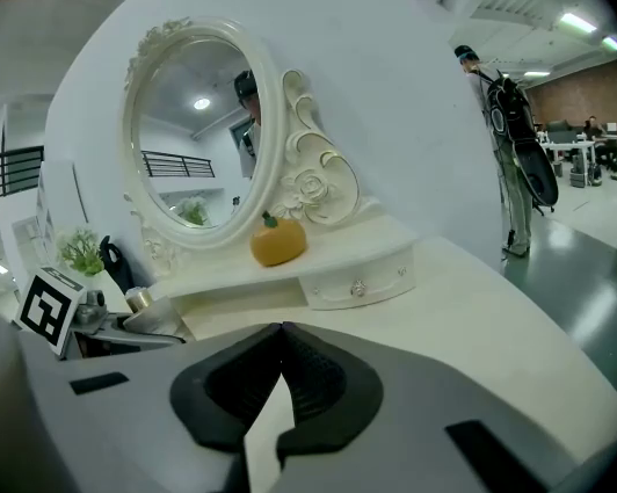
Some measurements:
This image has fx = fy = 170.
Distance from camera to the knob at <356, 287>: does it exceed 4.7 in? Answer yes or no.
Yes.
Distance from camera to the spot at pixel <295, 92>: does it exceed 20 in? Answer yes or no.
No.
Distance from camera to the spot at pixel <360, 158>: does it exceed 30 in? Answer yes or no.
No.
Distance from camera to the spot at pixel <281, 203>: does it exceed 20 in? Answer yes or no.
No.
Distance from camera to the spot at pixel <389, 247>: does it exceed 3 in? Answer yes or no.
Yes.
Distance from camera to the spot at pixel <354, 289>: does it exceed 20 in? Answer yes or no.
No.
